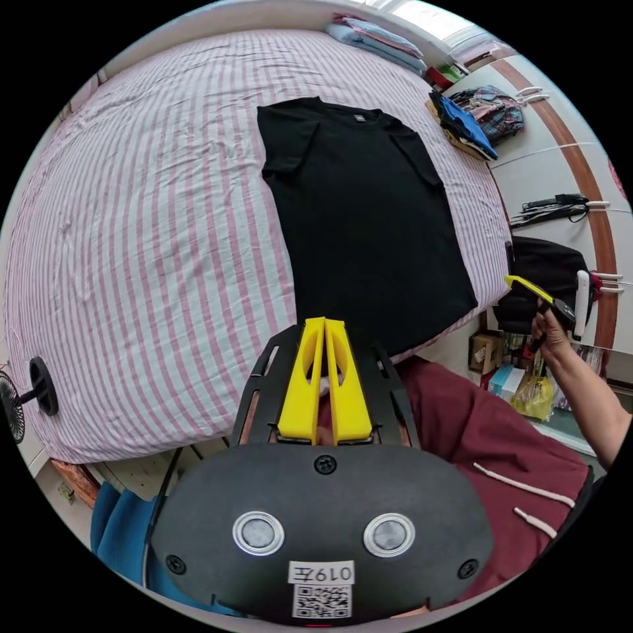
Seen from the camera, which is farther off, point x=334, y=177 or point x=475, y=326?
Point x=475, y=326.
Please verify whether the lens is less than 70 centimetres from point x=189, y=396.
Yep.
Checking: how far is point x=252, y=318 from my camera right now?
30.7 centimetres.
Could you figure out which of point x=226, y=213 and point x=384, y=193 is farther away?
Point x=384, y=193.
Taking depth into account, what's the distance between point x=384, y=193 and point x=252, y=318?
39.1 centimetres.
